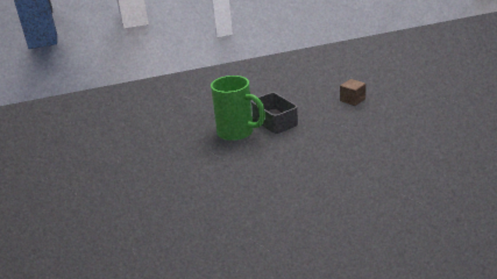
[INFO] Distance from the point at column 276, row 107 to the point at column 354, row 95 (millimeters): 159
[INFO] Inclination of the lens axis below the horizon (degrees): 32
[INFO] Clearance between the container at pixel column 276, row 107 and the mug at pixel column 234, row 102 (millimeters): 15
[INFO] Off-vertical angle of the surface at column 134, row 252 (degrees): 90
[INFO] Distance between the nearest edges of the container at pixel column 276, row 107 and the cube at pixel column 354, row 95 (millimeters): 120
